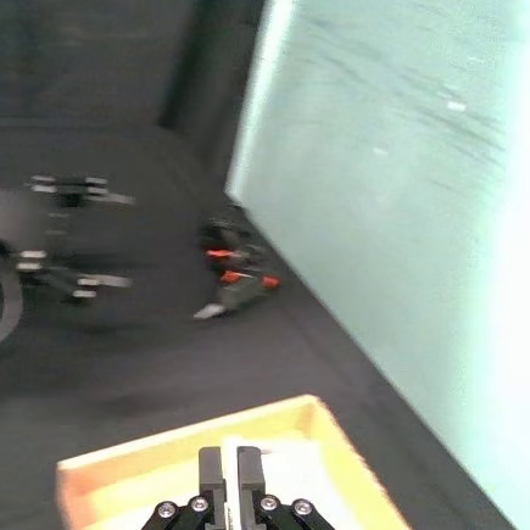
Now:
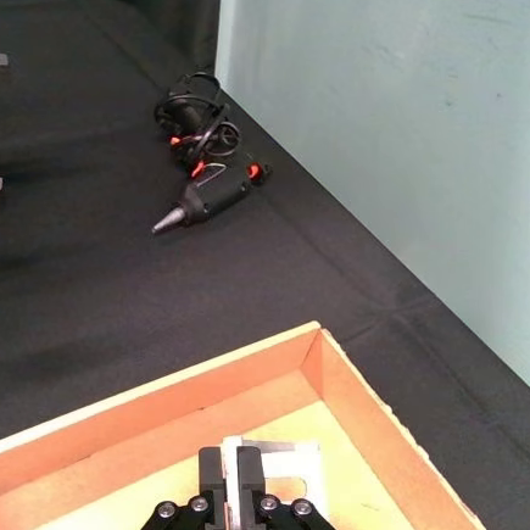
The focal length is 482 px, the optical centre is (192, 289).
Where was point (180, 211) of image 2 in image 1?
[218, 307]
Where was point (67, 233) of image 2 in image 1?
[135, 313]
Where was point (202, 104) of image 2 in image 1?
[234, 228]
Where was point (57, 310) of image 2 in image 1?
[131, 368]
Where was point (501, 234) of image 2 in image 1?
[452, 347]
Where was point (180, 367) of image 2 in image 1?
[215, 417]
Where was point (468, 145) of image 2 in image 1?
[429, 275]
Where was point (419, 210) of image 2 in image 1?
[390, 320]
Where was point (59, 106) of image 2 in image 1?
[126, 214]
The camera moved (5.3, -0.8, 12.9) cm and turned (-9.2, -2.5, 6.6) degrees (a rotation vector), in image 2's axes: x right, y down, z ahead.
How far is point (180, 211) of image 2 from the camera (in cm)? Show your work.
Match in image 1: (218, 307)
Lens distortion: small
Corrected for the turn = (218, 307) rotated by (9.2, 2.5, -6.6) degrees = (237, 225)
Parallax in x = 237 - 180 = 57 px
Pixels from centre = 237 - 192 = 45 px
Depth = (focal length * move right - pixels from centre * move ahead) / parallax = (482 * 5.3 - 45 * 12.9) / 57 = (2554.6 - 580.5) / 57 = 1974.1 / 57 = 34.6 cm
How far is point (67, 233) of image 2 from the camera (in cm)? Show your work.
Match in image 1: (135, 313)
Lens distortion: small
Corrected for the turn = (135, 313) rotated by (9.2, 2.5, -6.6) degrees = (155, 241)
Parallax in x = 155 - 67 = 88 px
Pixels from centre = 155 - 192 = -37 px
Depth = (focal length * move right - pixels from centre * move ahead) / parallax = (482 * 5.3 - (-37) * 12.9) / 88 = (2554.6 - (-477.3)) / 88 = 3031.9 / 88 = 34.5 cm
